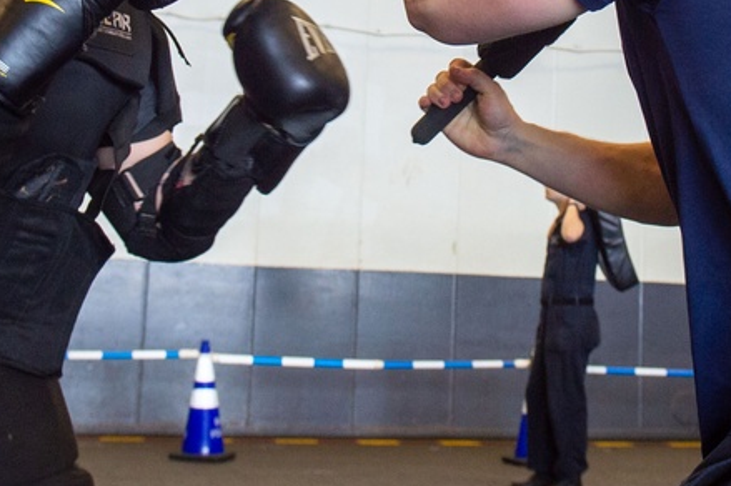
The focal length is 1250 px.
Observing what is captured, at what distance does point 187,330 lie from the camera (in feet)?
28.5

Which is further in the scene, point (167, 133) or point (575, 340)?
point (575, 340)

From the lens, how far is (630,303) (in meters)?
9.90

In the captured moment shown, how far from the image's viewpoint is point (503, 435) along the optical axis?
9481mm

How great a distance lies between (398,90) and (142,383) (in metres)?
2.79

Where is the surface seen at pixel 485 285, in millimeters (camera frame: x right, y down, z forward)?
(893, 312, 9396)

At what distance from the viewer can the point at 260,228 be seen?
8897 millimetres

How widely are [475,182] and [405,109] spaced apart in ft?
2.59

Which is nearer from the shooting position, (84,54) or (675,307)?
(84,54)

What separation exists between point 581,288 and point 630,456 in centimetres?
257

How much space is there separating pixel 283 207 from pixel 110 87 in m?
6.74

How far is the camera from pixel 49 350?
2.17 meters

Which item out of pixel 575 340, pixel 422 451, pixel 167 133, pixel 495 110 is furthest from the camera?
pixel 422 451

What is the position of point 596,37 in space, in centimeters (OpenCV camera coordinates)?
(181, -161, 975)

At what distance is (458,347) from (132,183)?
7.01 m

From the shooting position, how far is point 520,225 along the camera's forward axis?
951 centimetres

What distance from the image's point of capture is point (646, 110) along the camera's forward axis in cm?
172

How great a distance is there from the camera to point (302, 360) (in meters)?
8.24

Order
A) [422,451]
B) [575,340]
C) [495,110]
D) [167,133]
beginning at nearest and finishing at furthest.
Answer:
1. [495,110]
2. [167,133]
3. [575,340]
4. [422,451]

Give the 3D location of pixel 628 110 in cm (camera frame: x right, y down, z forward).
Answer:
(205, -104, 976)

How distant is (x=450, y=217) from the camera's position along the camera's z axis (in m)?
9.34

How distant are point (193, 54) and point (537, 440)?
12.4ft

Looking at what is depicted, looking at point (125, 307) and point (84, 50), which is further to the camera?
point (125, 307)
